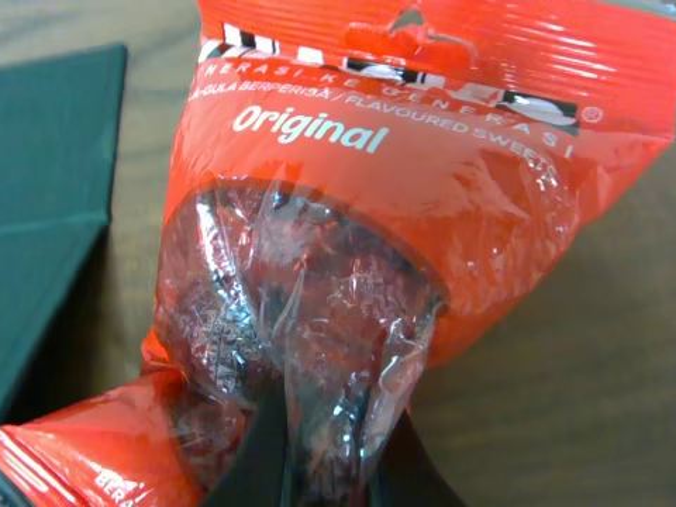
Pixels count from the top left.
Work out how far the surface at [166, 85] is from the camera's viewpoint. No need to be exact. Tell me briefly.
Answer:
Along the camera's viewing axis, the surface at [166, 85] is 163 millimeters out.
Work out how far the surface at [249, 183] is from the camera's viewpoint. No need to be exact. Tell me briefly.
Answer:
Along the camera's viewing axis, the surface at [249, 183] is 94 millimeters out.
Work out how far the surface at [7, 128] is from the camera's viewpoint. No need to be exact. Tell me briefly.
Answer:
Along the camera's viewing axis, the surface at [7, 128] is 162 millimeters out.
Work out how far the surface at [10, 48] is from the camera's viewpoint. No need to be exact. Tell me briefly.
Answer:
Along the camera's viewing axis, the surface at [10, 48] is 178 millimeters out.
